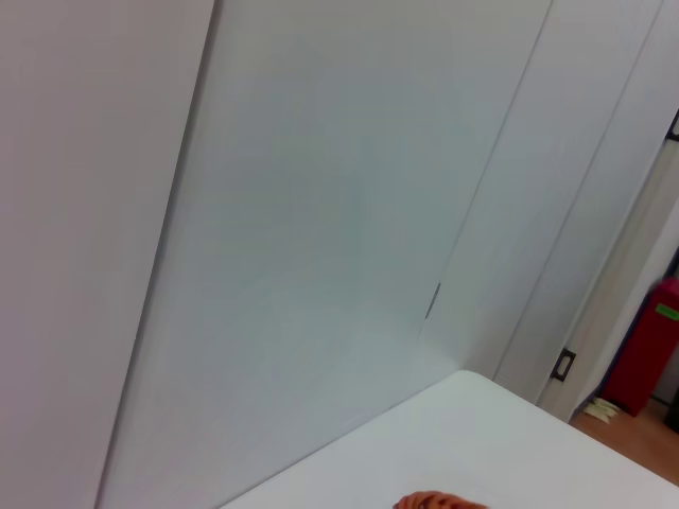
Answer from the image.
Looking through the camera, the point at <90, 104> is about 25.8 centimeters away.
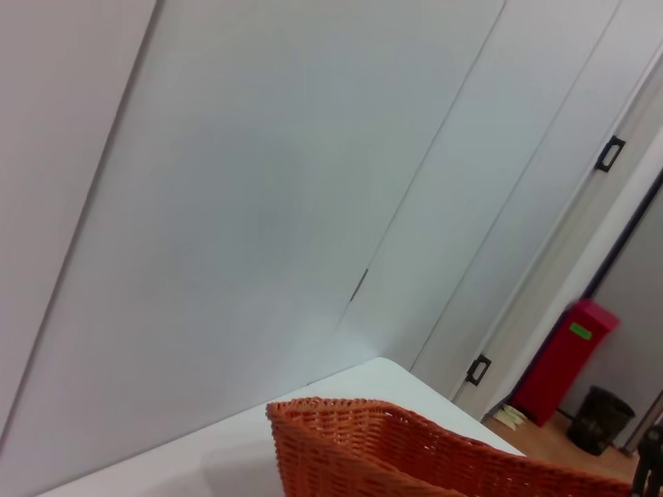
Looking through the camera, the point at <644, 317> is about 282.9 centimeters away.
